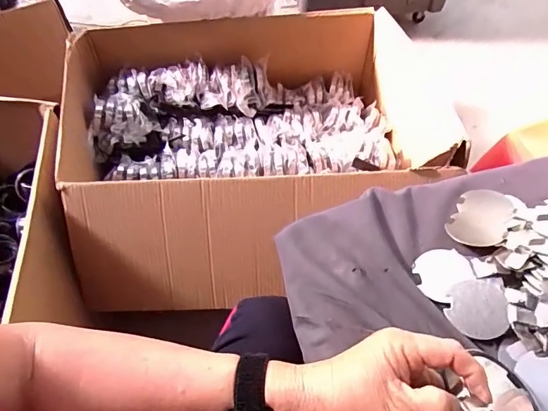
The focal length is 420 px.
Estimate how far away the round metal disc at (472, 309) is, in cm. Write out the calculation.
Endpoints: (443, 309), (507, 309)
Physical size ~ 5.8 cm
Apparent size = 507 - 443 = 64 px
Depth = focal length * physical size / apparent size = 420 * 5.8 / 64 = 38.1 cm
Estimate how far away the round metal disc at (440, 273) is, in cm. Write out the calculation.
Endpoints: (422, 293), (462, 255)
Physical size ~ 5.4 cm
Apparent size = sqrt((462 - 422)**2 + (293 - 255)**2) = 55 px
Depth = focal length * physical size / apparent size = 420 * 5.4 / 55 = 41.2 cm
